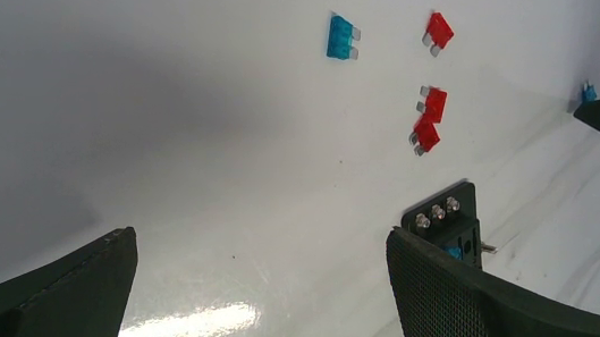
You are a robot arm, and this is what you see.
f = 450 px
Query: How close are the fingertips to the pinched blue fuse at (340,48), distance-wise?
Result: The gap between the jaw tips and the pinched blue fuse at (340,48) is about 11.1 centimeters.
